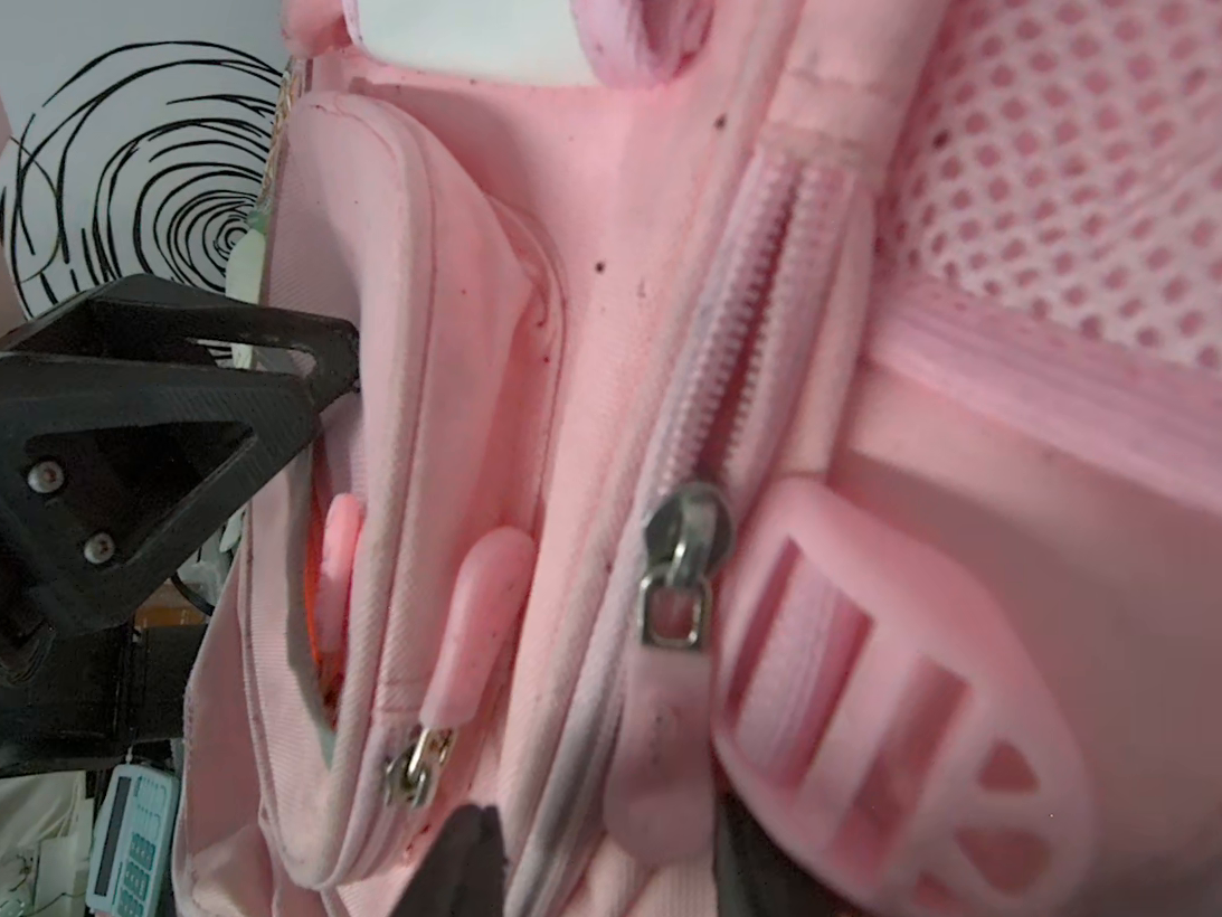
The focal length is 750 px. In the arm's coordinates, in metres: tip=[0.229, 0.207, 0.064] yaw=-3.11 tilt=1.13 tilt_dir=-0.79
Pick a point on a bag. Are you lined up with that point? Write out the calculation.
Bag: at (983, 195)
Spot straight below the gripper: (597, 834)
Gap right in the image ≈ 0.058 m
Gap up in the image ≈ 0.057 m
Image right, in the arm's axes = (cos(yaw), sin(yaw)) = (cos(-3.11), sin(-3.11)) = (-1.000, -0.032)
Image up, in the arm's axes = (-sin(yaw), cos(yaw)) = (0.032, -1.000)
Move = gap right * image right + gap up * image up = 0.058 * (-1.000, -0.032) + 0.057 * (0.032, -1.000) = (-0.056, -0.059) m
New position = tip + move = (0.229, 0.207) + (-0.056, -0.059) = (0.173, 0.148) m
Distance to move = sqrt((-0.056)^2 + (-0.059)^2) = 0.081 m
Lined up (within 0.02 m)? 0.081 >= 0.02, so no
